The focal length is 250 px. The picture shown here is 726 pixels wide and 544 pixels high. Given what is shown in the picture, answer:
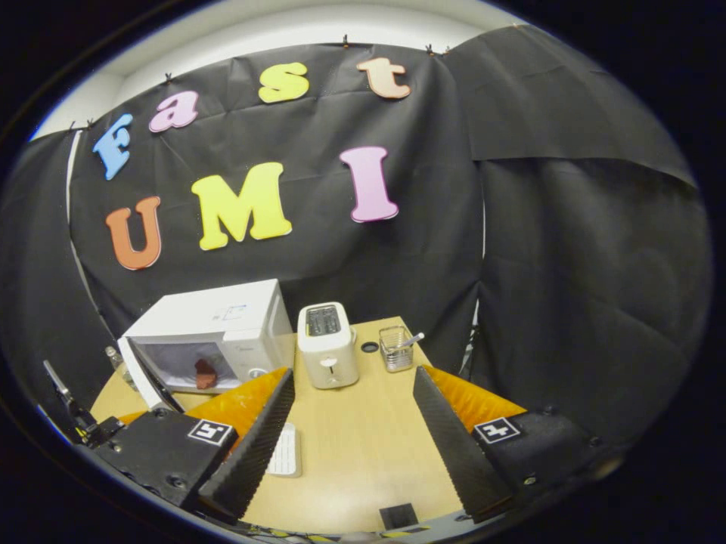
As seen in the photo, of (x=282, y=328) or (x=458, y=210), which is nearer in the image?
(x=282, y=328)

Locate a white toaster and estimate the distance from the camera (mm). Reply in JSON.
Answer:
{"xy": [328, 356], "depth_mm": 504}

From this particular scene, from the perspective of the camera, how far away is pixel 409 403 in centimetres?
48.1

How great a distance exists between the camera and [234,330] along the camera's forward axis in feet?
1.36

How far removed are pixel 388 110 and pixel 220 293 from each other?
94.1 cm

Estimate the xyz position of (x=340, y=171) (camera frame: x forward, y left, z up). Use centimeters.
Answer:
(78.3, 7.2, 40.4)

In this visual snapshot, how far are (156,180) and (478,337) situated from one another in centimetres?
173.0

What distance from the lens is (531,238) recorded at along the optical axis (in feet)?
2.32

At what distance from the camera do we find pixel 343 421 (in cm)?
43.7

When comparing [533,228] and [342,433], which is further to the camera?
[533,228]

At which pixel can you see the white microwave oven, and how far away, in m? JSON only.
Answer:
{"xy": [212, 332], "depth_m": 0.403}

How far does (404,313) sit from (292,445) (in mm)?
743

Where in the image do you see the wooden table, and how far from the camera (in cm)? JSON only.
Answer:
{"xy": [356, 454], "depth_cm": 34.6}

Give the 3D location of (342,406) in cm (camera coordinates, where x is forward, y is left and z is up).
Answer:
(48.8, 4.3, -35.8)

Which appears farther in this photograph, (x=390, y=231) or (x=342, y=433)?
(x=390, y=231)

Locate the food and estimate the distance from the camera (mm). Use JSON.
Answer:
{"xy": [205, 374], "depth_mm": 501}

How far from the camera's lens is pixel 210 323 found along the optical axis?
1.444 ft

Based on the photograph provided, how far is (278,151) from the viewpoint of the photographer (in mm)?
731

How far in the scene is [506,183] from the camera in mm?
736

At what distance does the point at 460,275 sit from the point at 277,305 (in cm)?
75.8

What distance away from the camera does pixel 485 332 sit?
3.461ft
